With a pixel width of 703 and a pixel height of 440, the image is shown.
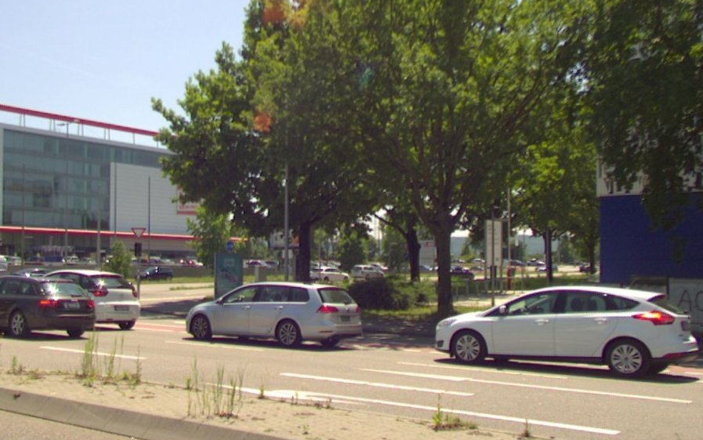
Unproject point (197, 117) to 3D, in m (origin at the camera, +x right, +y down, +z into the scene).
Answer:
(-7.02, -4.54, 34.91)

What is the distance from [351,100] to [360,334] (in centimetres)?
949

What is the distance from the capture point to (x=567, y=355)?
13.7 metres

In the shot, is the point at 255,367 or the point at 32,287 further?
the point at 32,287

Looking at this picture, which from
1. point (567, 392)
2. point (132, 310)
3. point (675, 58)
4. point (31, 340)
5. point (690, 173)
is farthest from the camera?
point (690, 173)

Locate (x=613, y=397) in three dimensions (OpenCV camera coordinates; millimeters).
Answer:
(3266, 2200, 10565)

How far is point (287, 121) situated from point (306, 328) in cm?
1040

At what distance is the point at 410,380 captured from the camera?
37.4ft

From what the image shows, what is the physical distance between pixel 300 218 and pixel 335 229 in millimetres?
8603

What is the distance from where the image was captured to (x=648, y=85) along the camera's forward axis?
2170 cm

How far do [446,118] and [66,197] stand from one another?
128 ft

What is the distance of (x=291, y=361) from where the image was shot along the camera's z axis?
1400cm

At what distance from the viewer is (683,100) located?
2072cm

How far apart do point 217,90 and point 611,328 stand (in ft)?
76.7

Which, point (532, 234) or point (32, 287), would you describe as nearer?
point (32, 287)

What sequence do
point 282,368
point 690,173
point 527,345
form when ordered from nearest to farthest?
point 282,368 < point 527,345 < point 690,173

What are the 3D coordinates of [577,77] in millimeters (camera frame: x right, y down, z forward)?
(7264, -4521, 27389)

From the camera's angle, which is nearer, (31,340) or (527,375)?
(527,375)

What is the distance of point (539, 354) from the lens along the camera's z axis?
13963mm

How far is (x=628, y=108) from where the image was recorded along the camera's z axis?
21.4 metres

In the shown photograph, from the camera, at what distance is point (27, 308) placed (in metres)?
16.5

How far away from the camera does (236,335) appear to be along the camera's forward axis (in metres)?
17.7

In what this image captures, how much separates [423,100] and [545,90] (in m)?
3.86
